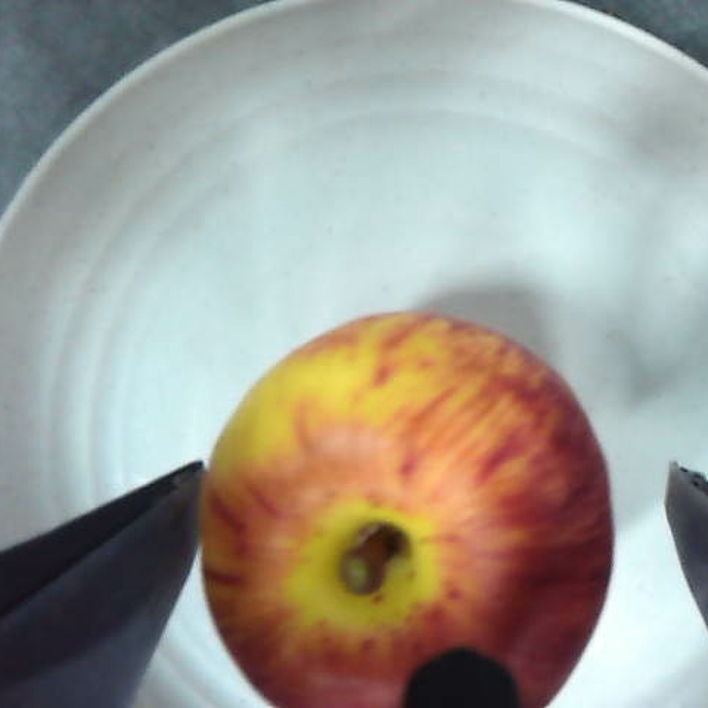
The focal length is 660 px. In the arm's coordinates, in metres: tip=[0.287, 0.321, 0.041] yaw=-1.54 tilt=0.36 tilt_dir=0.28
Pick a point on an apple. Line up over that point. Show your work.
Apple: pixel (406, 509)
Spot straight below the gripper: (452, 480)
Offset right in the picture ≈ -0.003 m
Offset up in the picture ≈ 0.004 m
Picture right, in the arm's axes = (cos(yaw), sin(yaw)) = (cos(-1.54), sin(-1.54)) = (0.031, -1.000)
Picture up, in the arm's axes = (-sin(yaw), cos(yaw)) = (1.000, 0.031)
Move = offset right * picture right + offset up * picture up = -0.003 * (0.031, -1.000) + 0.004 * (1.000, 0.031) = (0.004, 0.003) m
Goal = tip + move = (0.287, 0.321) + (0.004, 0.003) = (0.291, 0.324) m
Length of the move = sqrt(0.004^2 + 0.003^2) = 0.005 m
Lined up before moving (within 0.02 m)? 0.005 < 0.02, so yes
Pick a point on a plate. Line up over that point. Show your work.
Plate: pixel (515, 165)
Spot straight below the gripper: (452, 480)
Offset right in the picture ≈ 0.012 m
Offset up in the picture ≈ 0.067 m
Picture right, in the arm's axes = (cos(yaw), sin(yaw)) = (cos(-1.54), sin(-1.54)) = (0.031, -1.000)
Picture up, in the arm's axes = (-sin(yaw), cos(yaw)) = (1.000, 0.031)
Move = offset right * picture right + offset up * picture up = 0.012 * (0.031, -1.000) + 0.067 * (1.000, 0.031) = (0.067, -0.010) m
Goal = tip + move = (0.287, 0.321) + (0.067, -0.010) = (0.354, 0.311) m
Length of the move = sqrt(0.067^2 + (-0.010)^2) = 0.068 m
Lined up before moving (within 0.02 m)? 0.068 >= 0.02, so no
